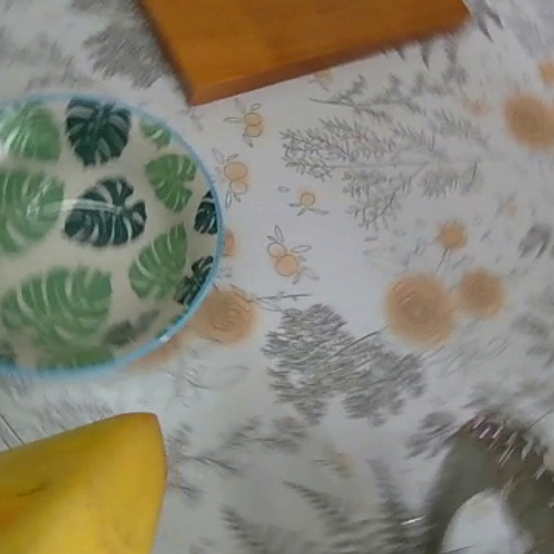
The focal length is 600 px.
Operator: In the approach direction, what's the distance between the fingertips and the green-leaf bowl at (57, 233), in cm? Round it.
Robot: 18 centimetres
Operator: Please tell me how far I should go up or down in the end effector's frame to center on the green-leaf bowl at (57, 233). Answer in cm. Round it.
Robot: Down: 6 centimetres
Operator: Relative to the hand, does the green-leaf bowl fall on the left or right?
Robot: Left
